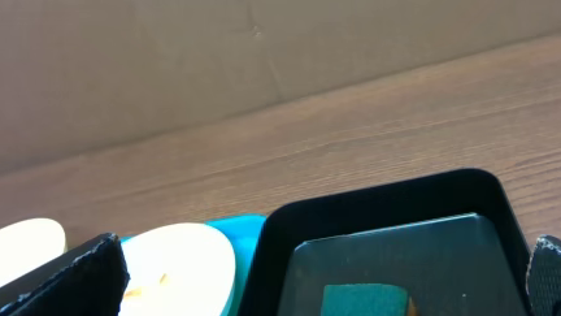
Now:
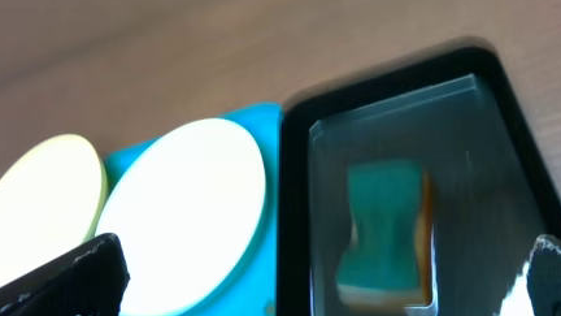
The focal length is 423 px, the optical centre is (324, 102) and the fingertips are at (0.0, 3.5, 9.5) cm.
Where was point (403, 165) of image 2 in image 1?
[387, 291]
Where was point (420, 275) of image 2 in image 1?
out of view
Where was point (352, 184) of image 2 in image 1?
[326, 304]
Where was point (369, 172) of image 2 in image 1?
[348, 294]
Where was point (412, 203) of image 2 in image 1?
out of view
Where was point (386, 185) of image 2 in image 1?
[364, 310]
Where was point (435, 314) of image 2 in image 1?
out of view
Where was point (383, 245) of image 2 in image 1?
out of view
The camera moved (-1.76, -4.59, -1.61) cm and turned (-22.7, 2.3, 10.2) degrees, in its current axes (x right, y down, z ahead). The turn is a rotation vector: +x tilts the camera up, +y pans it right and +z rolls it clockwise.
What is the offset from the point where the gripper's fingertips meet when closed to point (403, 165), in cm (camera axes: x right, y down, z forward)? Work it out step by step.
Match in image 1: (387, 291)
Lens distortion: small
Without the rotation = (387, 291) rotated by (22.7, -2.3, -10.2) degrees = (381, 101)
Shift in y = 101 - 165 = -64 px
Pixels from centre = 101 - 102 = -1 px
Depth = (focal length × move down - pixels from centre × move ahead) / shift = (423 × (-4.59) - (-1) × (-1.61)) / (-64) = (-1941.57 - 1.61) / (-64) = -1943.18 / (-64) = 30.4 cm
Right of the camera = (x - centre x) × depth / focal length = (403 - 324) × 30.4 / 423 = 5.7 cm
Down from the camera = (y - centre y) × depth / focal length = (165 - 102) × 30.4 / 423 = 4.5 cm
From the fingertips = (right, down, depth) - fingertips = (5.7, 4.5, 30.4) - (0.0, 3.5, 9.5) = (5.7, 1.0, 20.9) cm
Between the fingers? no
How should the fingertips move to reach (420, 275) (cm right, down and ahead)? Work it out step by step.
Match in image 1: out of view, so can't triangulate
Estimated depth ≈ 26.5 cm
Right of the camera = (x - centre x) × depth / focal length = (420 - 324) × 26.5 / 423 = 6.0 cm
Down from the camera = (y - centre y) × depth / focal length = (275 - 102) × 26.5 / 423 = 10.8 cm
From the fingertips = (right, down, depth) - fingertips = (6.0, 10.8, 26.5) - (0.0, 3.5, 9.5) = (6.0, 7.3, 17.0) cm
Between the fingers? no
